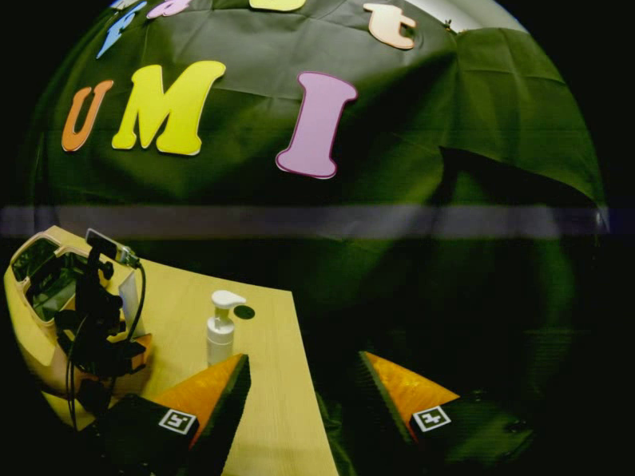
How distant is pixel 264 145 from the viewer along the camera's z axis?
67.8 centimetres

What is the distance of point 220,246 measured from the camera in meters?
0.779

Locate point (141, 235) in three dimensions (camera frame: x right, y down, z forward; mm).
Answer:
(-564, -26, 713)

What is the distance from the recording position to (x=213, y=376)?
102mm

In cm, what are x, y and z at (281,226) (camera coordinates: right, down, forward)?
(-10.9, -4.2, 80.2)

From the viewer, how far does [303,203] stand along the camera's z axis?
79.1 centimetres

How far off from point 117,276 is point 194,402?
30.06 inches

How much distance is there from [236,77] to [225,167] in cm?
31.5

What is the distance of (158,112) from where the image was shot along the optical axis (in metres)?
0.588

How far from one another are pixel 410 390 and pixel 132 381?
0.467m

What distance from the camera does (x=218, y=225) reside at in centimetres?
75.1

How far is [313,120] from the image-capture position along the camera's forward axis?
680 millimetres

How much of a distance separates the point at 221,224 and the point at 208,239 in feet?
0.238

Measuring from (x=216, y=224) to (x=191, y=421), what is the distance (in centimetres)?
74.8

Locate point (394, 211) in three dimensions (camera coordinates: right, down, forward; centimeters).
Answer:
(27.3, -11.2, 89.8)

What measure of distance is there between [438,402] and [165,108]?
87.4 cm

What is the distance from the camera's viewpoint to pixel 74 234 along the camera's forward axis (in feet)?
2.112

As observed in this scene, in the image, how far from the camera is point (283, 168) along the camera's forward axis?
2.351ft
